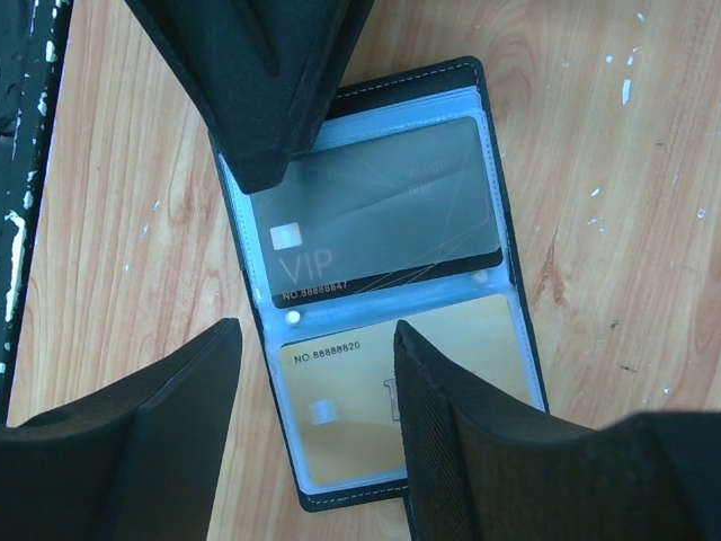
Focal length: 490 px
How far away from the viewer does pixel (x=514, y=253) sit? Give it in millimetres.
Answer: 183 mm
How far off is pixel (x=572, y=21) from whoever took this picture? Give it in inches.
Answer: 7 in
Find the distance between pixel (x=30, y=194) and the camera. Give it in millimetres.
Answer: 184 mm
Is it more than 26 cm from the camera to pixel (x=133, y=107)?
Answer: no
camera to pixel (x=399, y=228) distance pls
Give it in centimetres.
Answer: 18 cm
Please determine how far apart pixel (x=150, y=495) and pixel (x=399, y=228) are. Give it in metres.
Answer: 0.12 m
